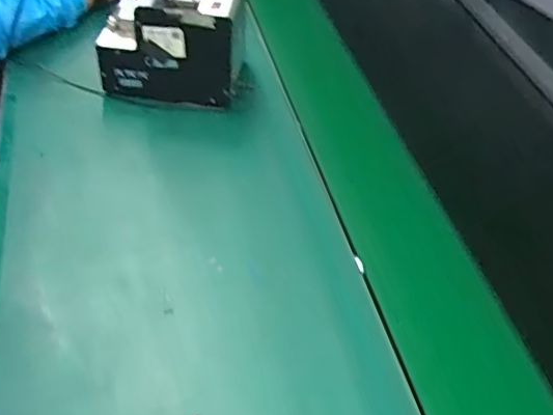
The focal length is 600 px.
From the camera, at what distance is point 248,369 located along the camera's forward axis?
56.2 centimetres

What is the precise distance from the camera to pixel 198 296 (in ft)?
2.026

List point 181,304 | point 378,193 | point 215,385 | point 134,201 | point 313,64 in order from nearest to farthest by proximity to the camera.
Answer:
point 215,385, point 181,304, point 134,201, point 378,193, point 313,64

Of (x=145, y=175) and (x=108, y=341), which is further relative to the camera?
(x=145, y=175)

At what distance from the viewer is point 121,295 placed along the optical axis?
62.4 centimetres

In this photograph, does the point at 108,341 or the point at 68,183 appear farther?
the point at 68,183

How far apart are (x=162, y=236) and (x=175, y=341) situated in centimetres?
13.7

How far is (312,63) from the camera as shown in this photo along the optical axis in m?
2.062

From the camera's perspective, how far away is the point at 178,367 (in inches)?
22.15

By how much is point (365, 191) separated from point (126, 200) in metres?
1.066

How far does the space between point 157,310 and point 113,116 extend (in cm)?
32.6

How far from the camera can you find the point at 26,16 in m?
0.868

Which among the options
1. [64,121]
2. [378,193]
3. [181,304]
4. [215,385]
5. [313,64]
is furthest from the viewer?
[313,64]

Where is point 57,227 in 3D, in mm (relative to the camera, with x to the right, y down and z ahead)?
(-255, 23, 692)

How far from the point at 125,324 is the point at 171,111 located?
1.118 feet

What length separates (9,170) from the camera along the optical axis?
764mm

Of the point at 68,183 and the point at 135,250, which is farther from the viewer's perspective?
the point at 68,183

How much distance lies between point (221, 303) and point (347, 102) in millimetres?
1443

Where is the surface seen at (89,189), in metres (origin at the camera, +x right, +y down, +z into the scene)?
(-0.231, -0.023, 0.733)

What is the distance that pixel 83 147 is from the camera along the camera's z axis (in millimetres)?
778

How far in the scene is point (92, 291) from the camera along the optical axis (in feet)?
2.055

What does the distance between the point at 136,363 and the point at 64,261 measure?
0.525 feet

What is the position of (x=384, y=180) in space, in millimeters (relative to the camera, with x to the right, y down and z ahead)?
(298, -77, 1648)
